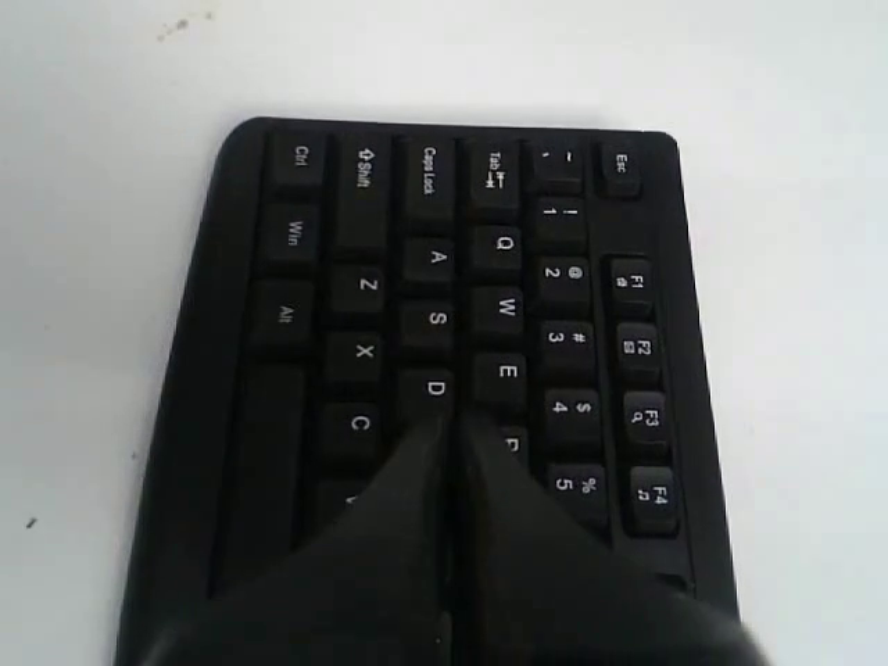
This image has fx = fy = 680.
| fingertips to the keyboard at (390, 276) | 15 mm left / 15 mm up / 78 mm forward. |
